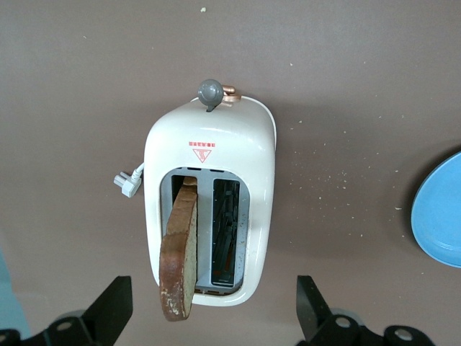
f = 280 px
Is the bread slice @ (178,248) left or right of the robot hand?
left
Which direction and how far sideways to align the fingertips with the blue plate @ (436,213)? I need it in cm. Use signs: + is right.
+30.8
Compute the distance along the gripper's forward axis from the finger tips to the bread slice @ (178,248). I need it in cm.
5.8
